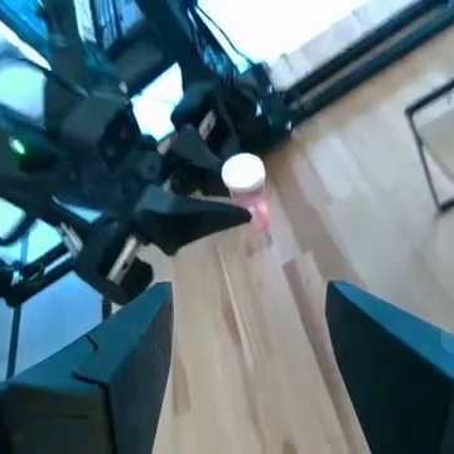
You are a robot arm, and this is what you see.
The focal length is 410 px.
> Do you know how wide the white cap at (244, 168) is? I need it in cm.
2.9 centimetres
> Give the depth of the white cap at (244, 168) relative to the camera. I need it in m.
0.279 metres
